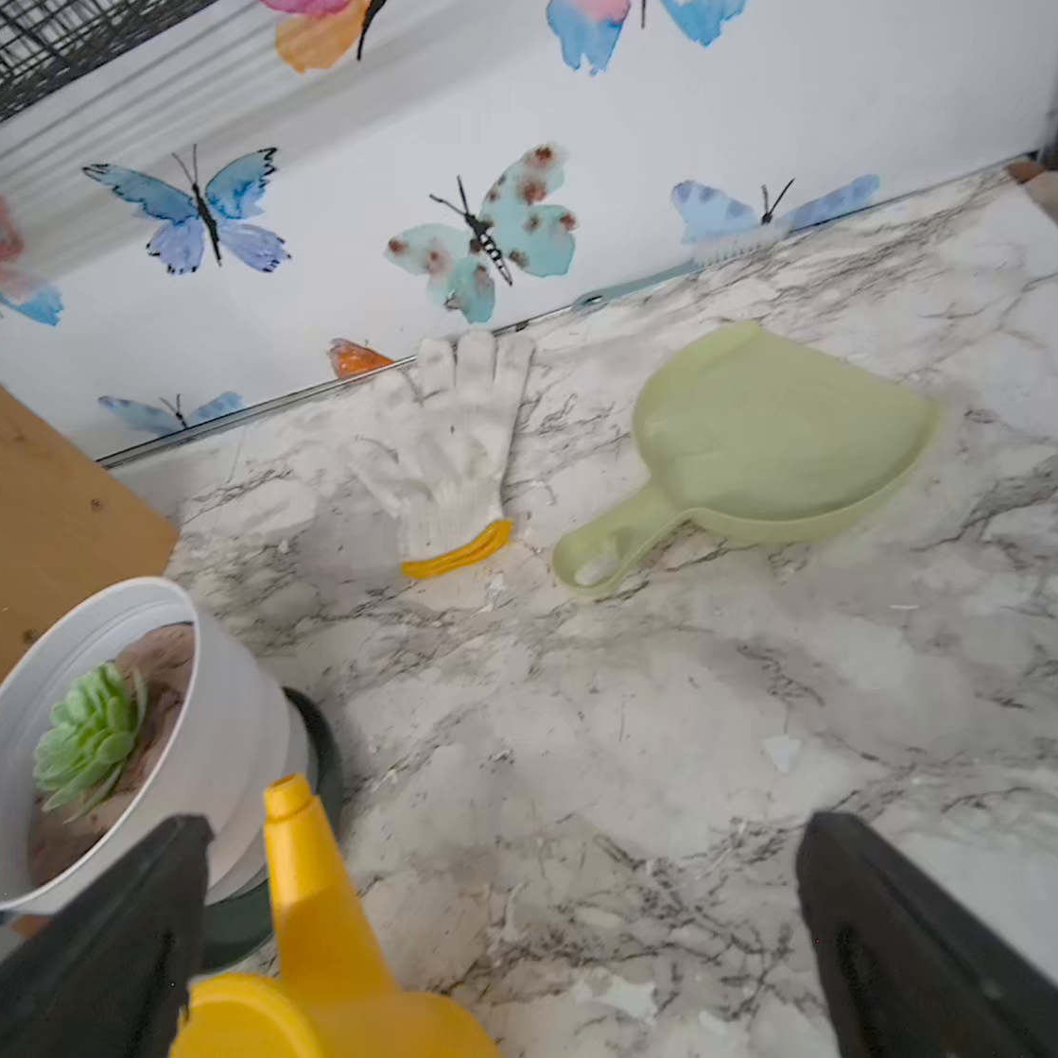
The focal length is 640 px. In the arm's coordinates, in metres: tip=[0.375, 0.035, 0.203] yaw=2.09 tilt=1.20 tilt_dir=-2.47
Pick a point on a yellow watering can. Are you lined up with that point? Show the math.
Yellow watering can: at (319, 1016)
Going straight down, the gripper lands at: (701, 997)
Error right in the picture ≈ -0.089 m
Error up in the picture ≈ -0.011 m
Picture right, in the arm's axes = (cos(yaw), sin(yaw)) = (cos(2.09), sin(2.09)) = (-0.496, 0.868)
Picture up, in the arm's axes = (-sin(yaw), cos(yaw)) = (-0.868, -0.496)
Move = error right × picture right + error up × picture up = -0.089 × (-0.496, 0.868) + (-0.011) × (-0.868, -0.496) = (0.054, -0.072) m
Target = tip + move = (0.375, 0.035) + (0.054, -0.072) = (0.429, -0.037) m
Length of the move = √(0.054² + (-0.072)²) = 0.090 m
Lined up (within 0.02 m)? 0.090 ≥ 0.02, so no
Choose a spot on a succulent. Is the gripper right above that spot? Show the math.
Succulent: at (85, 749)
Going straight down, the gripper lands at: (701, 997)
Error right in the picture ≈ -0.215 m
Error up in the picture ≈ 0.072 m
Picture right, in the arm's axes = (cos(yaw), sin(yaw)) = (cos(2.09), sin(2.09)) = (-0.496, 0.868)
Picture up, in the arm's axes = (-sin(yaw), cos(yaw)) = (-0.868, -0.496)
Move = error right × picture right + error up × picture up = -0.215 × (-0.496, 0.868) + 0.072 × (-0.868, -0.496) = (0.044, -0.222) m
Target = tip + move = (0.375, 0.035) + (0.044, -0.222) = (0.419, -0.187) m
Length of the move = √(0.044² + (-0.222)²) = 0.226 m
Lined up (within 0.02 m)? 0.226 ≥ 0.02, so no
